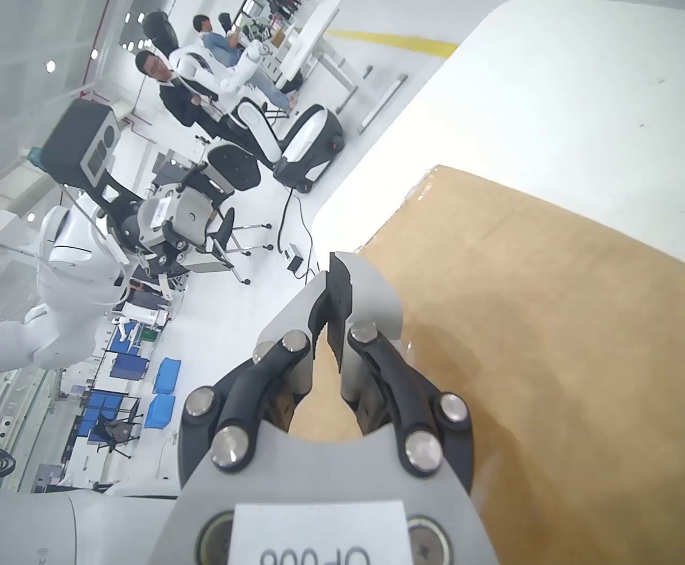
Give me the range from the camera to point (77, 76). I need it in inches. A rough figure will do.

170 inches

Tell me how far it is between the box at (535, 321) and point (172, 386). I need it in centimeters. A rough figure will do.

388 centimeters

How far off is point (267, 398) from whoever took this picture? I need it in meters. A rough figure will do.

0.07 meters

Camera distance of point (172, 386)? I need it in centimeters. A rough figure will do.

308 centimeters

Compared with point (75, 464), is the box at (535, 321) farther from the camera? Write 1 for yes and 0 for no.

0

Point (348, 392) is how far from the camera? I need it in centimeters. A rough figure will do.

9 centimeters

